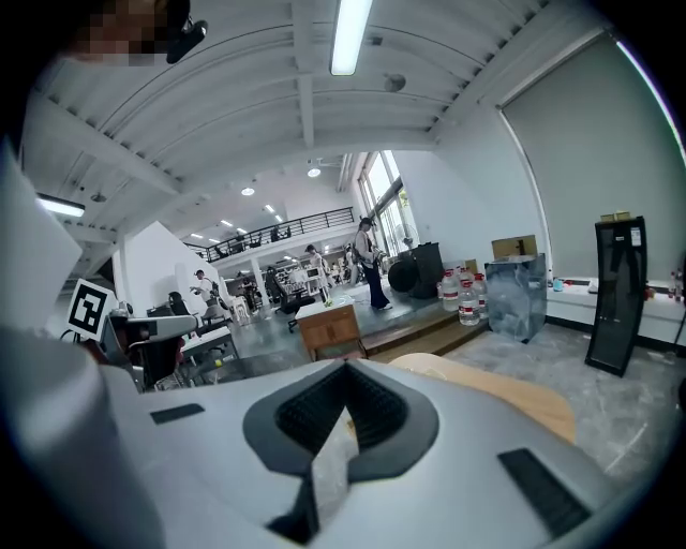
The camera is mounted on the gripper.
Between the spot at pixel [448, 280] and the spot at pixel [408, 231], how much farther out is the latter?
A) 7.1 ft
B) 32.9 ft
C) 15.3 ft
D) 3.3 ft
A)
